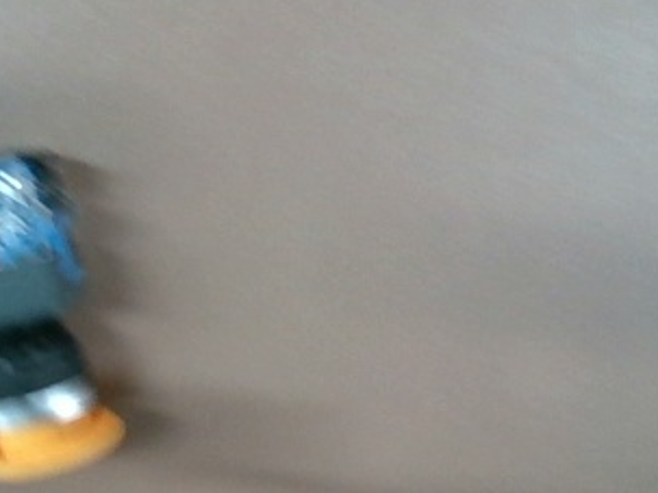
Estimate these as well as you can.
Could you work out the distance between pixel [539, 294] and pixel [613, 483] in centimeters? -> 6.3 cm
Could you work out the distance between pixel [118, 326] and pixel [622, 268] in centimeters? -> 14.1 cm
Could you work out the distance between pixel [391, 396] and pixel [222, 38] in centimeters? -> 10.9 cm
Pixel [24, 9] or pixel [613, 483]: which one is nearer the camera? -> pixel [24, 9]
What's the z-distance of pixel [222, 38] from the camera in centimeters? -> 21.9 cm
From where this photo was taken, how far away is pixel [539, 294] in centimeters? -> 23.7 cm
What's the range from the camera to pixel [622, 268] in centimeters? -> 23.8 cm
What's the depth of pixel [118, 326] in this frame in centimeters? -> 23.0 cm
